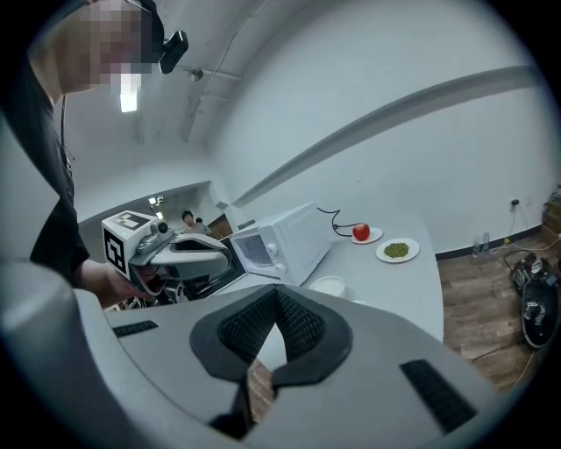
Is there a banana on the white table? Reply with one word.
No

Which of the apple at <359, 231> and the point at <296, 247> is at the front, depth-wise?
point at <296, 247>

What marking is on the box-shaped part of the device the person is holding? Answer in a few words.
Black-and-white square marker patterns

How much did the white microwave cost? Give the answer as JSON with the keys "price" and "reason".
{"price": null, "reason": "The photo doesn't show what the microwave cost."}

